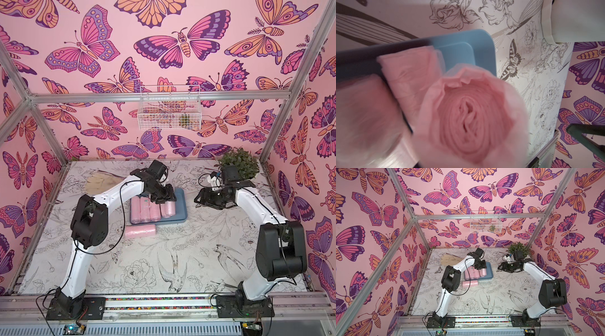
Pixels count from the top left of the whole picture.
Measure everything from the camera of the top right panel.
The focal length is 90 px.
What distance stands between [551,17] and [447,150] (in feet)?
1.04

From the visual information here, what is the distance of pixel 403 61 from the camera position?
7.5 cm

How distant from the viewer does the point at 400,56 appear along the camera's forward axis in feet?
0.24

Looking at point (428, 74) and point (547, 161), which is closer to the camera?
point (428, 74)

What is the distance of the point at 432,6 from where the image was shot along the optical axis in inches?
4.64

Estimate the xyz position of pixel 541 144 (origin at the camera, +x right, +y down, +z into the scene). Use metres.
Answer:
(0.357, 0.275, 0.446)

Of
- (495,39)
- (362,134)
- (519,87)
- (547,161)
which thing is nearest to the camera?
(362,134)

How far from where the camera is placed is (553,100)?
39.4cm

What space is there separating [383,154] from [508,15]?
0.25 m

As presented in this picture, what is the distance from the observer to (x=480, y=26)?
155mm

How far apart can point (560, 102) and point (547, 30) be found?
38.3cm

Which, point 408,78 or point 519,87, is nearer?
point 408,78

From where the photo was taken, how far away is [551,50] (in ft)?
0.97

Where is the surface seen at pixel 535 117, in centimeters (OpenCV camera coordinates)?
(24.8, 11.9, 34.1)

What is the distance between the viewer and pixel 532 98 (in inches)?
11.83

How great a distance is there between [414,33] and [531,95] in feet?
1.10

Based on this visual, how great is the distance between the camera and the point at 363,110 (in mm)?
67
